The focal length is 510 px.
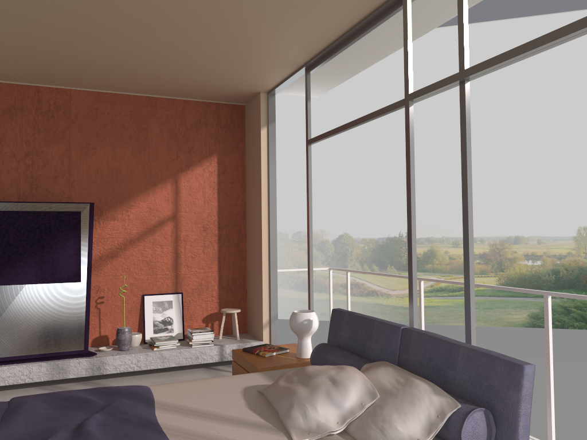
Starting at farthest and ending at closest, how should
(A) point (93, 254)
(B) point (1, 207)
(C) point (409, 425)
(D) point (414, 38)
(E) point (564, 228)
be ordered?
(E) point (564, 228), (A) point (93, 254), (B) point (1, 207), (D) point (414, 38), (C) point (409, 425)

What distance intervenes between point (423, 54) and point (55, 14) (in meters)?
20.4

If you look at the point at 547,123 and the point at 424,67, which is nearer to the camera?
the point at 547,123

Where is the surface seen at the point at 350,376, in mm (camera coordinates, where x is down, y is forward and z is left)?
(765, 2489, -279)

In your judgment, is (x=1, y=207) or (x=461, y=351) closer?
(x=461, y=351)

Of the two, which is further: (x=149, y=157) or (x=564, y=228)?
(x=564, y=228)

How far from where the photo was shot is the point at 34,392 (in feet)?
16.1

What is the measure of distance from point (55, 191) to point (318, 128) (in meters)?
18.4

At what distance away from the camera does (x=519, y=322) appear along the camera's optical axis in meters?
20.6

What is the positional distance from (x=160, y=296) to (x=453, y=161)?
1797 cm

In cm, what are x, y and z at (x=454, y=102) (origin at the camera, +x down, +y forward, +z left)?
(-497, 2156, -682)

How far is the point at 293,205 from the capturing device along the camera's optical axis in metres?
23.4

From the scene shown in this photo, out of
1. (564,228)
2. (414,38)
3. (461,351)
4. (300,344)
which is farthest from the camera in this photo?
(564,228)

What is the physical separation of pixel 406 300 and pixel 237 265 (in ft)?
55.0

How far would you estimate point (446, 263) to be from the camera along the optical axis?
2147cm

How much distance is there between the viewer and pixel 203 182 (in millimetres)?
6203

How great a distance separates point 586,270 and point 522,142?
18.5 ft

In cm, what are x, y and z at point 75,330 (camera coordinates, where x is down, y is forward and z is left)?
(112, 515, 221)

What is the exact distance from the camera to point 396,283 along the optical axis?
22.0 metres

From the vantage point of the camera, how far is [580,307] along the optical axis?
65.6ft

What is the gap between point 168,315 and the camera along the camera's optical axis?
5926mm

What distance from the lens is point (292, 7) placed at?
3755 millimetres

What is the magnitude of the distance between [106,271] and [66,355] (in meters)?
1.00
